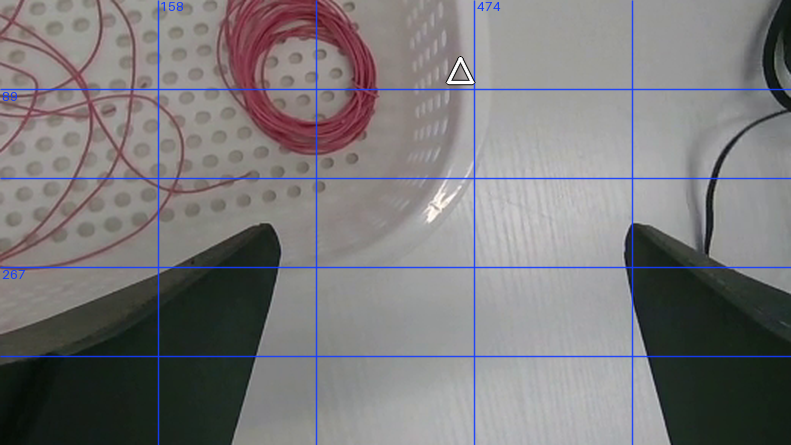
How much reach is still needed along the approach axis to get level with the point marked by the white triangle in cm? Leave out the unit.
8
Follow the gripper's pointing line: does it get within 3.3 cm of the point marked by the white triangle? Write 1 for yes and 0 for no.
1
